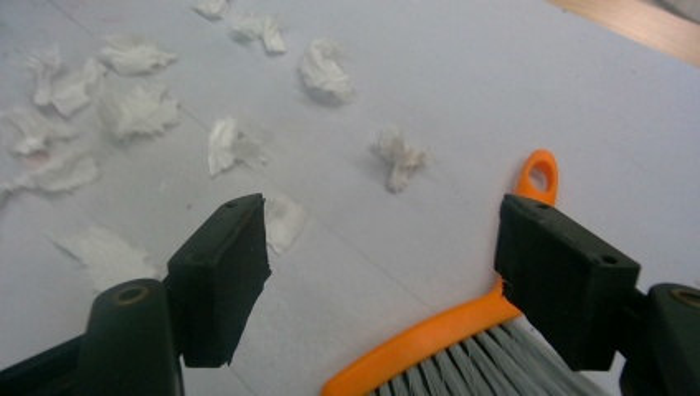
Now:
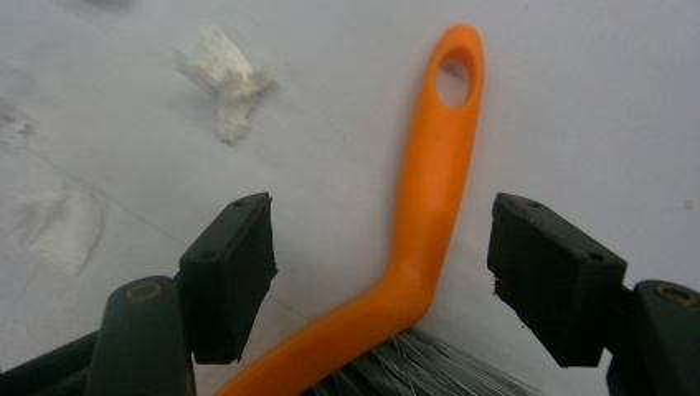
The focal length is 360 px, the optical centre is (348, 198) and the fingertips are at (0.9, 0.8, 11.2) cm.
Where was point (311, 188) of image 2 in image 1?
[442, 228]
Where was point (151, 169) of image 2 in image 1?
[339, 198]
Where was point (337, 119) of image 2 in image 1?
[462, 191]
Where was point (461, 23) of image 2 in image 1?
[543, 149]
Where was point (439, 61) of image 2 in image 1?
[531, 166]
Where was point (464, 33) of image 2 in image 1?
[545, 154]
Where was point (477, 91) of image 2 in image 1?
[554, 186]
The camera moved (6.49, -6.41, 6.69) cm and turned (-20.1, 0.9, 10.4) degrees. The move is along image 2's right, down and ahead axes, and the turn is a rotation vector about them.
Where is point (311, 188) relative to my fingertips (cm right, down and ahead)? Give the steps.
Same point in image 1: (442, 228)
Lens distortion: small
Without the rotation = (442, 228) rotated by (20.1, -0.9, -10.4) degrees = (432, 82)
Parallax in x = 432 − 311 = 121 px
Pixels from centre = 432 − 348 = 84 px
Depth = (focal length × move right − pixels from centre × move ahead) / parallax = (360 × 6.49 − 84 × 6.69) / 121 = (2336.4 − 561.96) / 121 = 1774.44 / 121 = 14.7 cm
Right of the camera = (x − centre x) × depth / focal length = (311 − 348) × 14.7 / 360 = -1.5 cm
Down from the camera = (y − centre y) × depth / focal length = (188 − 198) × 14.7 / 360 = -0.4 cm
From the fingertips = (right, down, depth) − fingertips = (-1.5, -0.4, 14.7) − (0.9, 0.8, 11.2) = (-2.4, -1.2, 3.5) cm
Between the fingers? no
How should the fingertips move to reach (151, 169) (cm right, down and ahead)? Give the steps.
Same point in image 1: (339, 198)
Lens distortion: small
Without the rotation = (339, 198) rotated by (20.1, -0.9, -10.4) degrees = (321, 69)
Parallax in x = 321 − 151 = 170 px
Pixels from centre = 321 − 348 = -27 px
Depth = (focal length × move right − pixels from centre × move ahead) / parallax = (360 × 6.49 − (-27) × 6.69) / 170 = (2336.4 − (-180.63)) / 170 = 2517.03 / 170 = 14.8 cm
Right of the camera = (x − centre x) × depth / focal length = (151 − 348) × 14.8 / 360 = -8.1 cm
Down from the camera = (y − centre y) × depth / focal length = (169 − 198) × 14.8 / 360 = -1.2 cm
From the fingertips = (right, down, depth) − fingertips = (-8.1, -1.2, 14.8) − (0.9, 0.8, 11.2) = (-9.0, -2.0, 3.6) cm
Between the fingers? no
